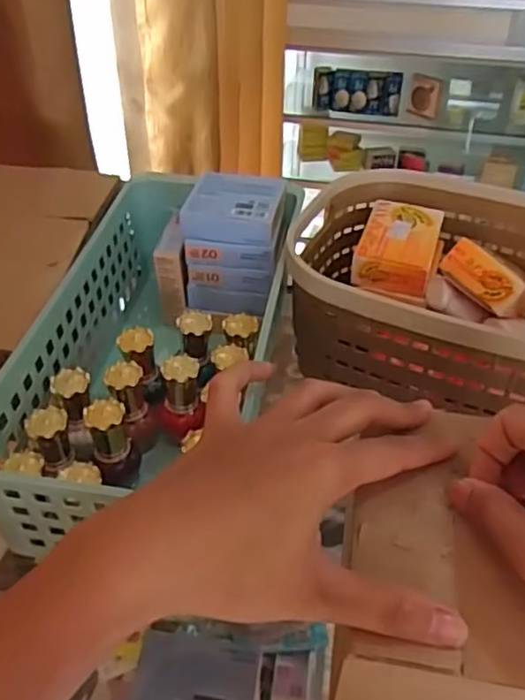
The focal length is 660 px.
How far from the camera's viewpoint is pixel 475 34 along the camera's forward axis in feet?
5.005

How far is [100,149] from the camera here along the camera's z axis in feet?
4.076

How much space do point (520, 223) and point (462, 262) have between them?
77mm

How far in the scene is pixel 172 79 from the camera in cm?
98.5

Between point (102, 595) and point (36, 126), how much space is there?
0.558m

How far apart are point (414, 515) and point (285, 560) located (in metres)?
0.075

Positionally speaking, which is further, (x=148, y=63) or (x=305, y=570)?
(x=148, y=63)

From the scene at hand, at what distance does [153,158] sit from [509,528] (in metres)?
0.939

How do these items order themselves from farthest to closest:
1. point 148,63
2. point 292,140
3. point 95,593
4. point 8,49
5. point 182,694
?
point 292,140 → point 148,63 → point 8,49 → point 182,694 → point 95,593

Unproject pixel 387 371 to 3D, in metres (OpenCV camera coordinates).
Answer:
(0.077, 0.013, 0.406)

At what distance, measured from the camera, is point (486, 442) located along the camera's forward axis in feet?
0.941

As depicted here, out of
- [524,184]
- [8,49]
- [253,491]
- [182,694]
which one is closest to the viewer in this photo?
[253,491]

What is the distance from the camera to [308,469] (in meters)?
0.256

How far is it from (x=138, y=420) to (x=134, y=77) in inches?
29.65

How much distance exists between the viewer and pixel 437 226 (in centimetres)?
45.8

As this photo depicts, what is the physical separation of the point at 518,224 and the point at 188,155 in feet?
2.359

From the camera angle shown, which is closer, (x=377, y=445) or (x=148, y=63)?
(x=377, y=445)

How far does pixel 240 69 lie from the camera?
1182 mm

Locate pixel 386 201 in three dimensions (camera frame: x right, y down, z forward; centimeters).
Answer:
(9.1, -10.9, 48.3)

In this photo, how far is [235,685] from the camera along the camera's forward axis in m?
0.423

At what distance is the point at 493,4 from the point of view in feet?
4.833

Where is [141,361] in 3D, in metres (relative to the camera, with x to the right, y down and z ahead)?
(-0.073, 0.007, 0.397)
